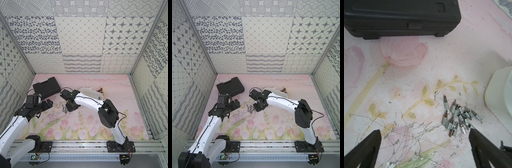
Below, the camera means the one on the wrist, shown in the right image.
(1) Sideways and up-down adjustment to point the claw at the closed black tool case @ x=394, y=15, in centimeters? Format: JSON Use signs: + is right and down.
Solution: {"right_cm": -5.0, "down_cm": -10.9}
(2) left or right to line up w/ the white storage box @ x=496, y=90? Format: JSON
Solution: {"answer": "right"}
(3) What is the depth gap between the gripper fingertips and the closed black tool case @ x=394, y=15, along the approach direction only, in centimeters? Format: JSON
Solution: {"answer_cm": 12.1}
